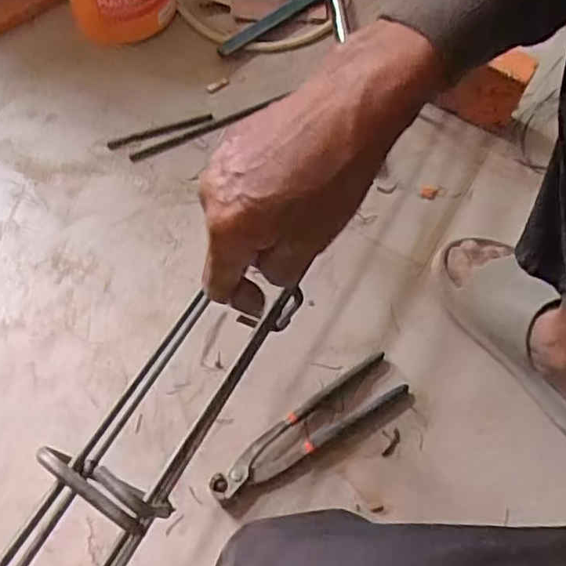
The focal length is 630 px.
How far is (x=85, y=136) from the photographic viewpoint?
785mm

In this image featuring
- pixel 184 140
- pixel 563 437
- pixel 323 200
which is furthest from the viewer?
pixel 184 140

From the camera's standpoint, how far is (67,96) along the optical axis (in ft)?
2.623

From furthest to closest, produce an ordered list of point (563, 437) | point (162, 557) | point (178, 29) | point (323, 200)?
point (178, 29) > point (563, 437) > point (162, 557) > point (323, 200)

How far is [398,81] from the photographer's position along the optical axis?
10.65 inches

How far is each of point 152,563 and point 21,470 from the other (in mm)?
149

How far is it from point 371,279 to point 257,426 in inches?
8.19

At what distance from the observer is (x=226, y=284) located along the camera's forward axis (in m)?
0.329

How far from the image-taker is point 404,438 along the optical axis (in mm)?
639

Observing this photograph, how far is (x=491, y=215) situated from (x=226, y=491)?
0.453 m

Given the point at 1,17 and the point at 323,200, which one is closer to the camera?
the point at 323,200

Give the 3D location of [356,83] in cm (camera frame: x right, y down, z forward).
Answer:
(3.3, -9.1, 28.0)

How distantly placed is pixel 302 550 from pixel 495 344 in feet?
1.053

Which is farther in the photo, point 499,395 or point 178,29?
point 178,29

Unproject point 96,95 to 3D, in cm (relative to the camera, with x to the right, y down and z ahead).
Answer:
(-24.6, -24.8, 81.1)

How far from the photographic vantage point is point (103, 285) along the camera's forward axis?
0.691 metres

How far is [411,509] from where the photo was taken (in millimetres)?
608

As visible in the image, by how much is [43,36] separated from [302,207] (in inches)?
27.10

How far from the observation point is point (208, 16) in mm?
878

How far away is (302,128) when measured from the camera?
28.6cm

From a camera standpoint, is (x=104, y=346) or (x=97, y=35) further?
(x=97, y=35)

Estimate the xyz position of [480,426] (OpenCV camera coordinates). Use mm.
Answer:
(202, 145, 651)

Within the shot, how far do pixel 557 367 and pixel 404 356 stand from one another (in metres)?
0.149
